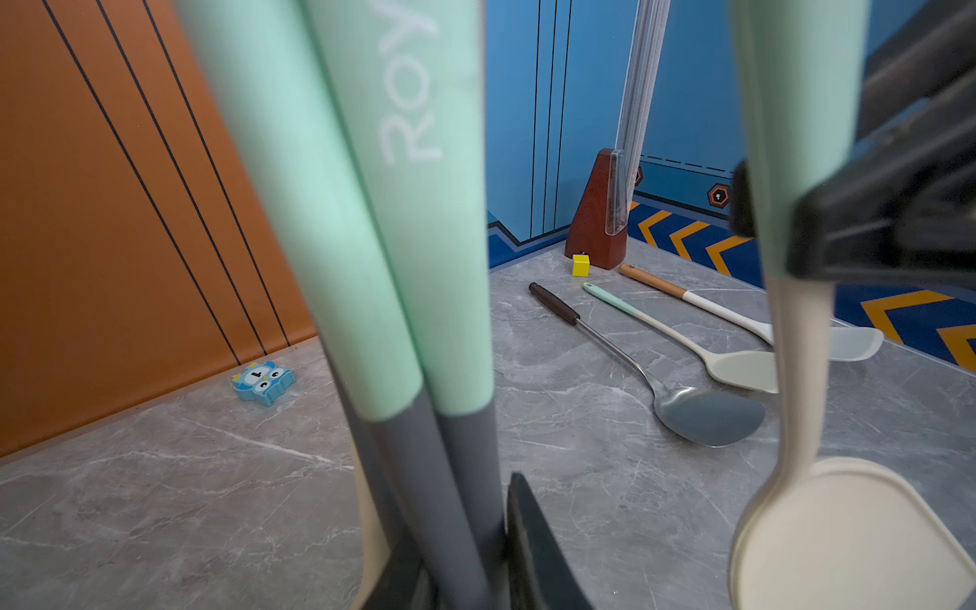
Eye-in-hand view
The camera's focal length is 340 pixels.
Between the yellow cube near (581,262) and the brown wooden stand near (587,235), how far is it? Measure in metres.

Approx. 0.07 metres

